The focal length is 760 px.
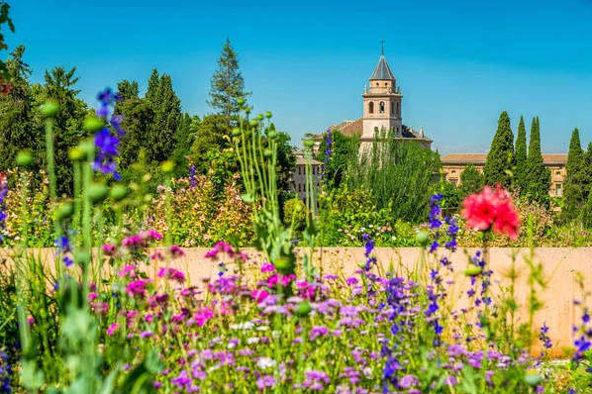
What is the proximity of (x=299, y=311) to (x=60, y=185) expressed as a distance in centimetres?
2994

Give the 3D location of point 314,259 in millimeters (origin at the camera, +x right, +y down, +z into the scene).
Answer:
(122, 418, 5043)

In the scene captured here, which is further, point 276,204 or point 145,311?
point 276,204

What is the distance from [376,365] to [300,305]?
81 cm

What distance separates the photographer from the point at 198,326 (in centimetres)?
315

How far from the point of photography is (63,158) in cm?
3234

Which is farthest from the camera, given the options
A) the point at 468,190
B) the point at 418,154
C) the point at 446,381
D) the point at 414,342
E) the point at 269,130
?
the point at 468,190

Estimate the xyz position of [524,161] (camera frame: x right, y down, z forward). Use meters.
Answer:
(17.42, -2.68, 57.87)

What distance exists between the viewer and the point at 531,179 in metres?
56.5

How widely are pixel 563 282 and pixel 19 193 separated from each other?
19.7 ft

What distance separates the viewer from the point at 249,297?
10.7 ft

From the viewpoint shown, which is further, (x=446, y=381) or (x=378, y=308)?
(x=378, y=308)

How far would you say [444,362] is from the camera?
3.03 meters

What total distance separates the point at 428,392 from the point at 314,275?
3.63ft

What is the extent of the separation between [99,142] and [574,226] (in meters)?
7.97

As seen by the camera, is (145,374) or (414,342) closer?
(145,374)

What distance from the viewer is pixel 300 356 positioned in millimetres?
2475

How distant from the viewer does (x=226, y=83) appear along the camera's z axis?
164 ft

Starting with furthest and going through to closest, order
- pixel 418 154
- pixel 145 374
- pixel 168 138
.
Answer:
pixel 168 138 > pixel 418 154 > pixel 145 374

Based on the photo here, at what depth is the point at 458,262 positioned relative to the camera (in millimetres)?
5234

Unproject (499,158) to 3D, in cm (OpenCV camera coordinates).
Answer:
(1523, -285, 5675)

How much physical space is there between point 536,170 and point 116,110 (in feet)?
102

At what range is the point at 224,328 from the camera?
330 centimetres
